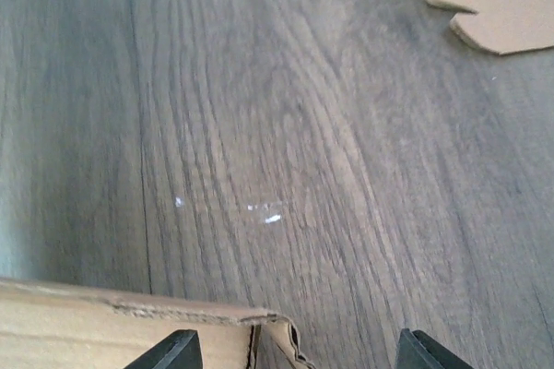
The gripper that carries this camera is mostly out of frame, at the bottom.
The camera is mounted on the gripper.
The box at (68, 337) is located 0.084 m from the end effector's fingertips.
